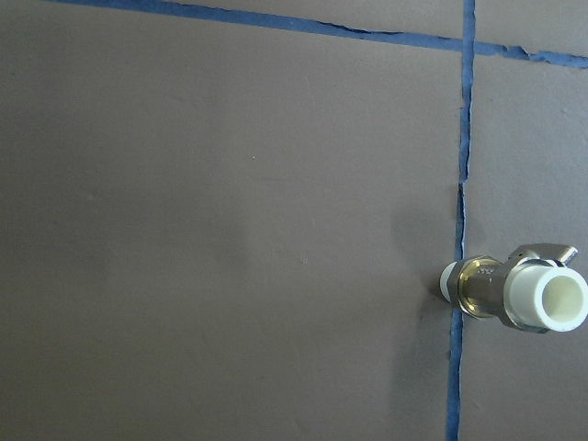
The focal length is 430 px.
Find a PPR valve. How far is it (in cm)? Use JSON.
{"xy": [536, 294], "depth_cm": 21.3}
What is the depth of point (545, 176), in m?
0.33
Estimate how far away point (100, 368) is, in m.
0.28
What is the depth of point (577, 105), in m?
0.33
